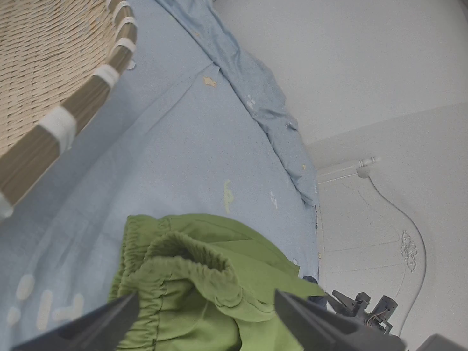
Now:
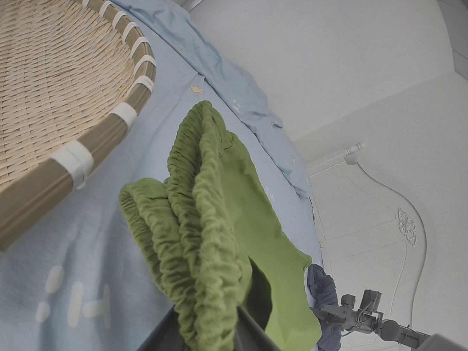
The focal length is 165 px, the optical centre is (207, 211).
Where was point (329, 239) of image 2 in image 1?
[328, 250]
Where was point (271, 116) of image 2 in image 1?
[287, 117]
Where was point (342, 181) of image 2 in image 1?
[350, 193]
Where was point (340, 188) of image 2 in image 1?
[347, 200]
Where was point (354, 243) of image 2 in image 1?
[353, 258]
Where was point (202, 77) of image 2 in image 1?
[217, 68]
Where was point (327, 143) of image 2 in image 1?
[341, 152]
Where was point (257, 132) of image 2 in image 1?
[269, 133]
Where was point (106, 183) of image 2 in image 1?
[83, 188]
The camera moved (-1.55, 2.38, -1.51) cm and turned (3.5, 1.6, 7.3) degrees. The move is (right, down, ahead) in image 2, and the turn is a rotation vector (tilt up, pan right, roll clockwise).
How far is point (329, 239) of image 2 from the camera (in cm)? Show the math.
In image 1: (328, 250)
Lens distortion: too large to triangulate
Estimated depth ≈ 87.6 cm
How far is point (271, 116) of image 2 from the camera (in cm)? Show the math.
In image 1: (287, 117)
Lens distortion: too large to triangulate
Estimated depth ≈ 57.6 cm
